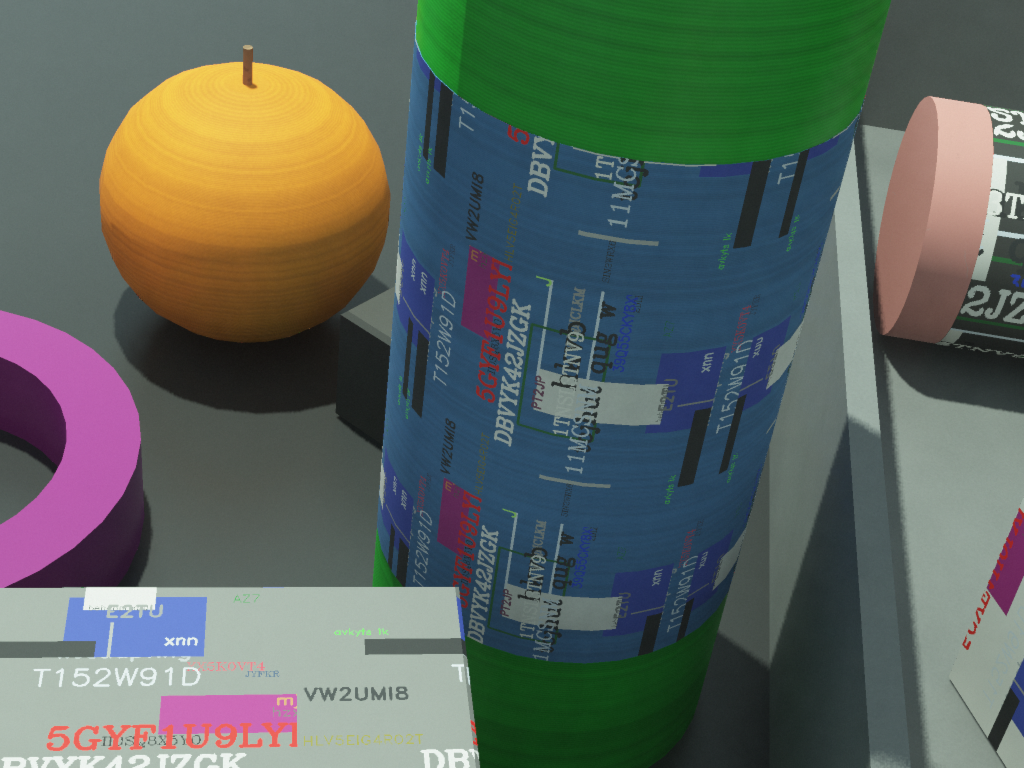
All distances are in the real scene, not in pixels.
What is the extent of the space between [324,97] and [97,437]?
111 mm

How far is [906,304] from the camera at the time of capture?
432 mm

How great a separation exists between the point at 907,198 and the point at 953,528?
4.12 inches

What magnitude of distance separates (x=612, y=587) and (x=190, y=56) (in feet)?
1.13

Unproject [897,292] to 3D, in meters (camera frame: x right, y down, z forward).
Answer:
(0.110, -0.026, 0.445)

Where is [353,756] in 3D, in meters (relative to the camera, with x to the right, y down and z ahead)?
(-0.025, 0.058, 0.244)

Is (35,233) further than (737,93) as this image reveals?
Yes

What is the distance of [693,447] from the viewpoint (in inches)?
10.71

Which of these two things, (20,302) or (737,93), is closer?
(737,93)

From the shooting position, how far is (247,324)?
0.41 metres

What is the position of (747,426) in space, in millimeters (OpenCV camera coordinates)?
(42, 8, 279)

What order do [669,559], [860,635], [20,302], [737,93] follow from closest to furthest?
[737,93]
[860,635]
[669,559]
[20,302]

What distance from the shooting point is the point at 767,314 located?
26.1cm

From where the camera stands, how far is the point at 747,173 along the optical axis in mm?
238

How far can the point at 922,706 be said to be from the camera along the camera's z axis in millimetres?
351

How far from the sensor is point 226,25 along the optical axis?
1.928 feet

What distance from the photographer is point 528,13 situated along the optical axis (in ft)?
0.74

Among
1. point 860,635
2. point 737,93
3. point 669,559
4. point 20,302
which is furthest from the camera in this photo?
point 20,302

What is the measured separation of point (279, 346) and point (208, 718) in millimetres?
200

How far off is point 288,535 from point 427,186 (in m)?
0.14

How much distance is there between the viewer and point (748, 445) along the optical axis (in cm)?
28.3

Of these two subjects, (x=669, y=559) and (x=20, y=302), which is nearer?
(x=669, y=559)

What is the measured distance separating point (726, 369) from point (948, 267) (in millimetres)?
182
